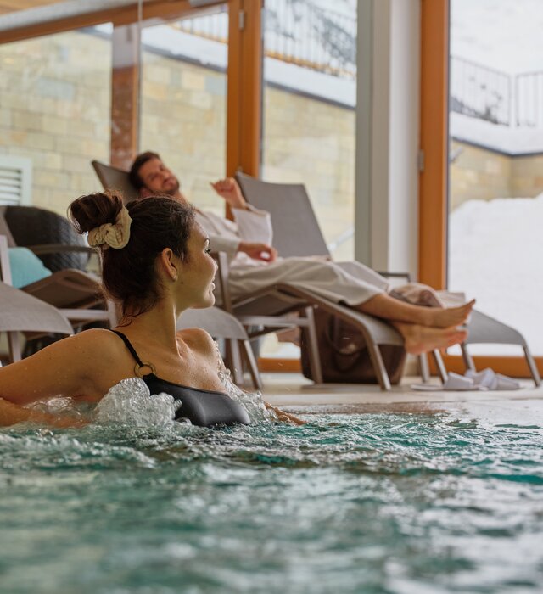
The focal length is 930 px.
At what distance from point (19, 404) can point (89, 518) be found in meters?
0.78

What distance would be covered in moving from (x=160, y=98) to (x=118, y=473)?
5.67m

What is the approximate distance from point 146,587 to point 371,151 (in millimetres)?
5403

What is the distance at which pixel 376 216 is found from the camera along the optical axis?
6.00 metres

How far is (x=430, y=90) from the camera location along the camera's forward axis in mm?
6109

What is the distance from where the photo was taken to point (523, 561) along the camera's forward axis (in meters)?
0.98

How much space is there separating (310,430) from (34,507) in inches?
40.5

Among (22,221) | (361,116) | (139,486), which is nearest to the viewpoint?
(139,486)

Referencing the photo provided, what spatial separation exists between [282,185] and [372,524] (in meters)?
4.65

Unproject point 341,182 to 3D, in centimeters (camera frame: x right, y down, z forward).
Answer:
(48, -78, 636)

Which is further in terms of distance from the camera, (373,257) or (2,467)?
(373,257)

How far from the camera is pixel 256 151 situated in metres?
6.59

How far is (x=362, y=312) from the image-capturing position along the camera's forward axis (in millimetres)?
4207

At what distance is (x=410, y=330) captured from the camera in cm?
408

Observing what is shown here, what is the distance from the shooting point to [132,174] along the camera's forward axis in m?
5.00

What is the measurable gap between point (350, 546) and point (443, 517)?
0.21 metres

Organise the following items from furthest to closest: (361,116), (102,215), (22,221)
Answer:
(361,116)
(22,221)
(102,215)

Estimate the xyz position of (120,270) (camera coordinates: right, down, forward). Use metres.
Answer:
(-0.32, -0.06, 2.01)

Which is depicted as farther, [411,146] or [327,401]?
[411,146]

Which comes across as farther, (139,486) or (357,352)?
(357,352)

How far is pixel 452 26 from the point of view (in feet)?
19.9

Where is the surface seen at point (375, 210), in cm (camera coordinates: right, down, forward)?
(67, -56, 602)

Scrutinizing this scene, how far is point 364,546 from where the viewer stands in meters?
1.02
